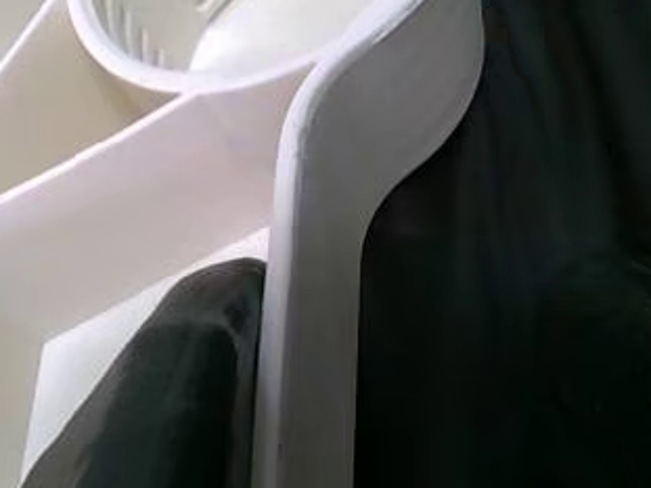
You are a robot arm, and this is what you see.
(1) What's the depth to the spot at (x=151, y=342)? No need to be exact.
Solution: 0.07 m
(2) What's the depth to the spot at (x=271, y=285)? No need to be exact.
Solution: 0.09 m
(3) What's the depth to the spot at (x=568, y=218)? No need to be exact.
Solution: 0.13 m
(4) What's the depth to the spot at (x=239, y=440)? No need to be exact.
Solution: 0.07 m
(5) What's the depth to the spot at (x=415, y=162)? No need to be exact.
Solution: 0.13 m
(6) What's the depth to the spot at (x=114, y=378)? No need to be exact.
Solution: 0.07 m
